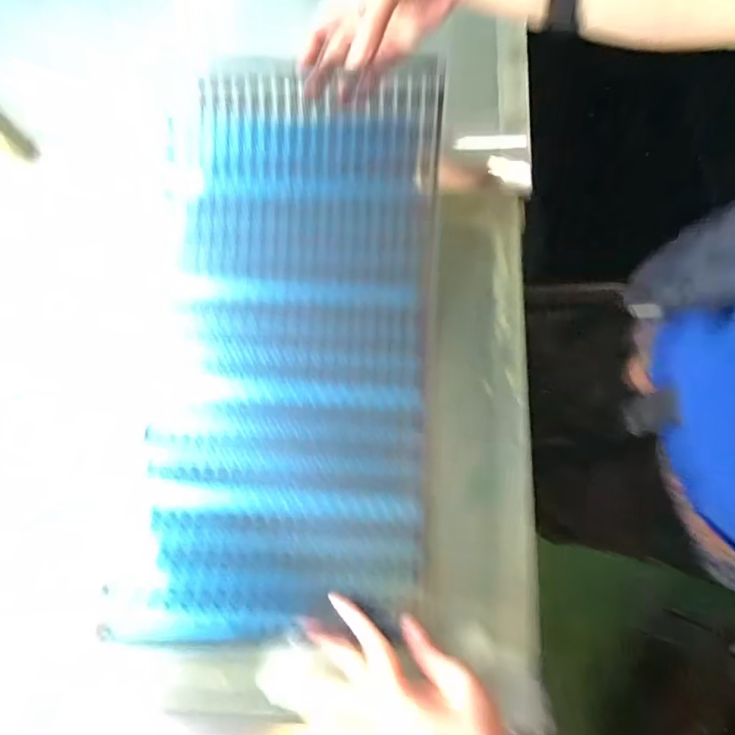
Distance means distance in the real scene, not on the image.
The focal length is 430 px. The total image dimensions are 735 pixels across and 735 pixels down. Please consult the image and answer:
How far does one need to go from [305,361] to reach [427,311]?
0.120 meters

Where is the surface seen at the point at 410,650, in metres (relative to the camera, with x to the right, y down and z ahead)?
(0.032, 0.214, 0.330)

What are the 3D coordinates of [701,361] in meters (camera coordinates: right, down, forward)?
(0.199, -0.004, 0.270)

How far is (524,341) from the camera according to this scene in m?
0.407

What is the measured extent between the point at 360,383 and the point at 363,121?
0.752 ft

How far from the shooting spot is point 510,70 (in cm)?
49.6

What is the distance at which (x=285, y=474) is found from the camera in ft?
1.218

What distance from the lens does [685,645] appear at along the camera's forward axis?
1054 mm

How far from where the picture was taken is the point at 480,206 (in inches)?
16.75

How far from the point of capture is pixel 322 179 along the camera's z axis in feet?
1.286

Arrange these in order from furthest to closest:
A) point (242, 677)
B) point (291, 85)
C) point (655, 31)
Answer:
point (291, 85), point (242, 677), point (655, 31)

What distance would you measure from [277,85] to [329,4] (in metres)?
0.078

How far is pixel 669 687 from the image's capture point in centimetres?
100.2

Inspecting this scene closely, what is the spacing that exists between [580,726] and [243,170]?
49.11 inches

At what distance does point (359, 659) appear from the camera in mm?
325

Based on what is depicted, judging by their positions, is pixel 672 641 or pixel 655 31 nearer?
pixel 655 31

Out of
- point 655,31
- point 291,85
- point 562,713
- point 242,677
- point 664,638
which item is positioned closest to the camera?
point 655,31

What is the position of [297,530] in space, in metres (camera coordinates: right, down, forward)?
(-0.059, 0.136, 0.359)

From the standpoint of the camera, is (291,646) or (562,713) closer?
(291,646)

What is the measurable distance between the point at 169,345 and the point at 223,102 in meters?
0.230

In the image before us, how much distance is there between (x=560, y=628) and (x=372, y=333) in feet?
3.639

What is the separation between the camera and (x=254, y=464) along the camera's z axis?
0.370 metres
